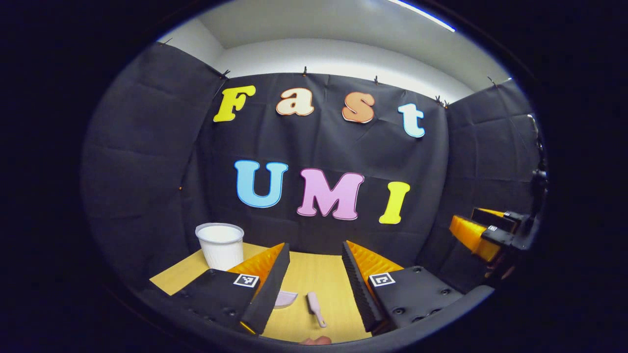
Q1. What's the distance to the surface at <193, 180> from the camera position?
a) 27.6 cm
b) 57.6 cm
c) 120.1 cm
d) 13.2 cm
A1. b) 57.6 cm

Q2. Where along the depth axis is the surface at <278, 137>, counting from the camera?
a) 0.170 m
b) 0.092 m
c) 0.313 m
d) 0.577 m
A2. d) 0.577 m

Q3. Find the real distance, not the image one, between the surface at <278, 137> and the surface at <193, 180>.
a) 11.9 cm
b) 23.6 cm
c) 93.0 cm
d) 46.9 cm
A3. d) 46.9 cm

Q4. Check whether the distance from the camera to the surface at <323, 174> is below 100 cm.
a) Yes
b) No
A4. a) Yes

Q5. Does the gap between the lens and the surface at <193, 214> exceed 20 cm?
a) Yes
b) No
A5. a) Yes

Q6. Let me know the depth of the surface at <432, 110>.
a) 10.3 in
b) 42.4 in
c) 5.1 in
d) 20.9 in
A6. d) 20.9 in

